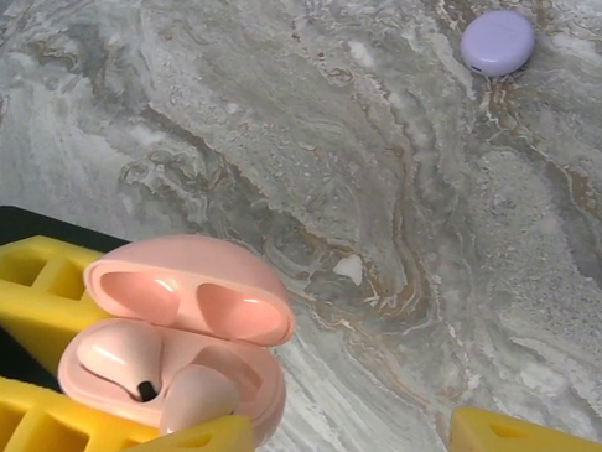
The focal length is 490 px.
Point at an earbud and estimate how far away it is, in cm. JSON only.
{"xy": [122, 352], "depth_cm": 9.9}
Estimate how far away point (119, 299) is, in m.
0.109
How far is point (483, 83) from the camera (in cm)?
34.4
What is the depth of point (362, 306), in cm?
31.1
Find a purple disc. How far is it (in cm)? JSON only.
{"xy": [498, 40], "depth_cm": 33.2}
